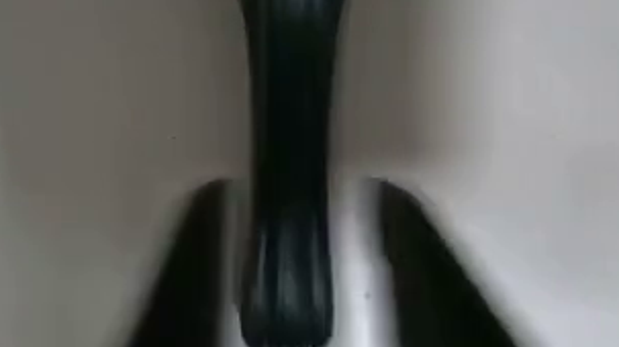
Operator: Which of these two is further from the camera: the spot at 585,301, the spot at 41,231? Answer in a sentence.
Robot: The more distant is the spot at 585,301.
Operator: Camera distance of the spot at 517,284 in mm? A rough figure will do. Answer in a sentence.
Robot: I'd estimate 176mm.
Operator: how far away is the spot at 9,284 from the spot at 585,301
(Unit: mm) A rough figure will do. Tell me briefly.
Robot: Estimated: 148mm.
Operator: Estimate how far from the lens the spot at 526,292 is. (Unit: mm) A rough figure will do. Tell me briefly.
Robot: 177mm.
Operator: Estimate the true distance between the spot at 526,292 and the spot at 41,231. (Unit: mm) A rough figure will do. Tell me briefly.
Robot: Looks like 123mm.
Operator: What's the depth to the spot at 9,284 in mm? A rough figure will do. Answer in a sentence.
Robot: It's roughly 156mm from the lens.
Operator: If I drew a straight line from the spot at 552,221 to the spot at 129,272, how long would it be in mm? A rough figure will do. Tell me briefly.
Robot: Around 106mm.
Operator: What's the camera's distance to the spot at 552,221 in mm? A rough figure will do. Tell me briefly.
Robot: About 172mm from the camera.
